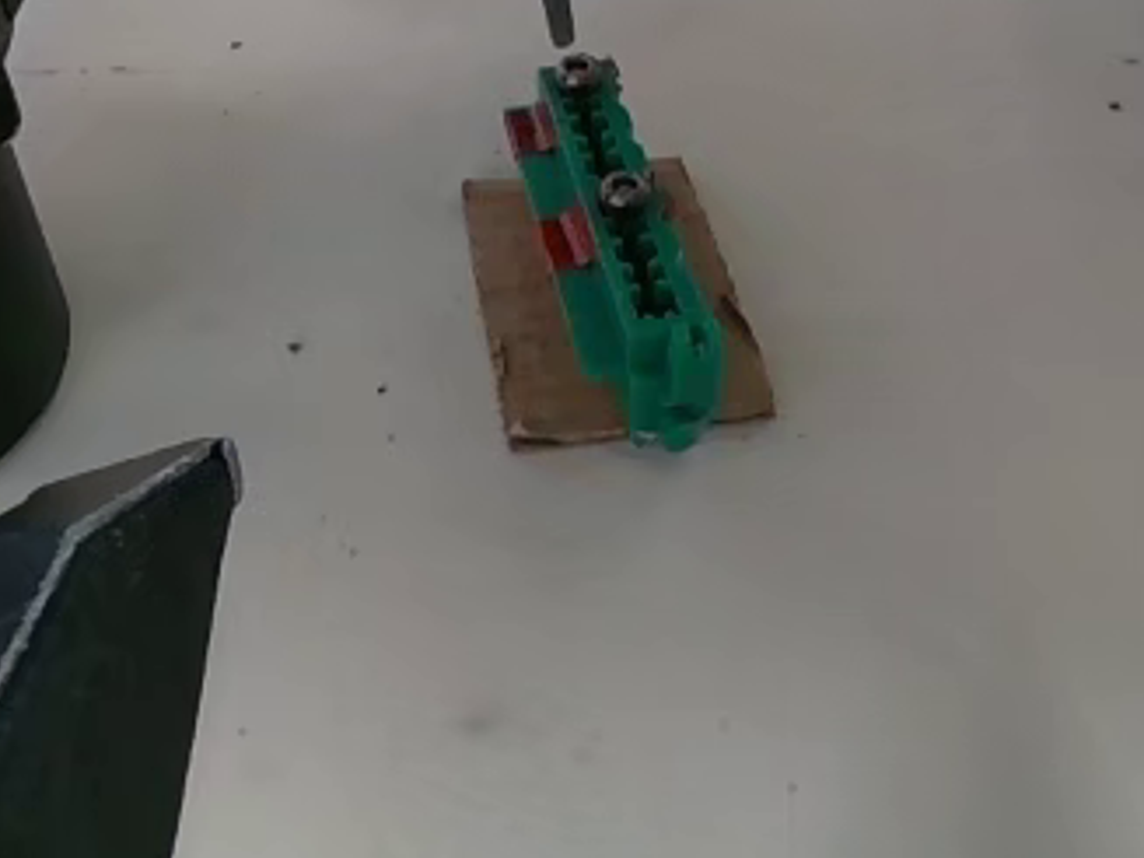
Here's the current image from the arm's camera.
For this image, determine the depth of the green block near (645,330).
Maybe 0.131 m.
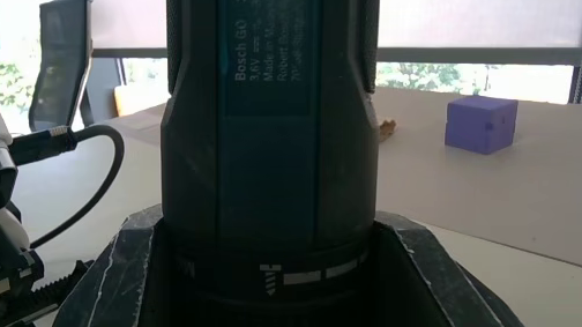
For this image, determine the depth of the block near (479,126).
Maybe 0.462 m.
